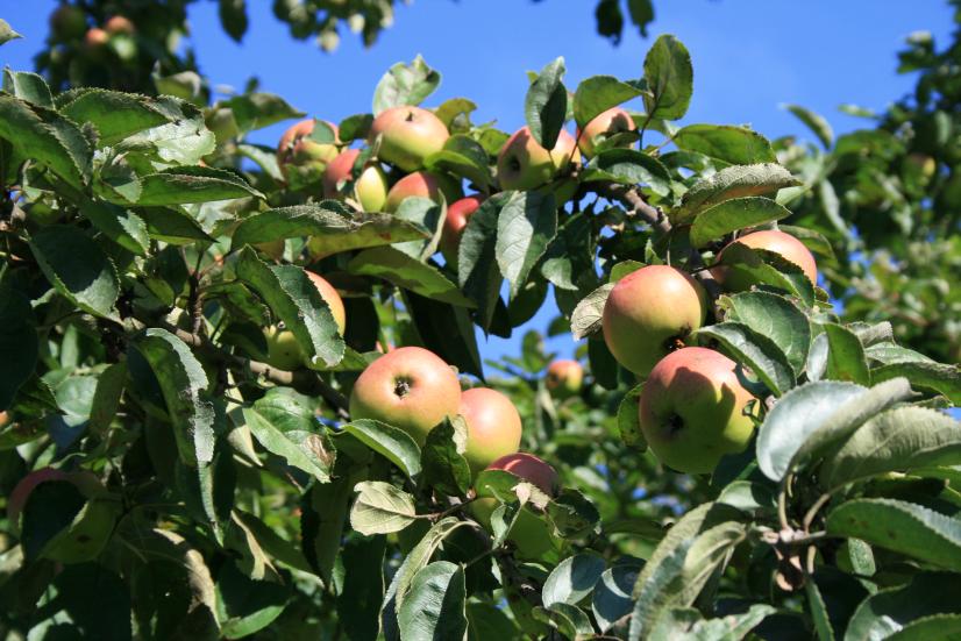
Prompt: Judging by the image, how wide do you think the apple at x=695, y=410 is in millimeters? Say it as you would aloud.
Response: sixty-four millimetres

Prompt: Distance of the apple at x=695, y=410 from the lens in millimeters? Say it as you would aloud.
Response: seven hundred seventy-three millimetres

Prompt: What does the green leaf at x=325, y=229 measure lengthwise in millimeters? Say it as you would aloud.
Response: one hundred nine millimetres

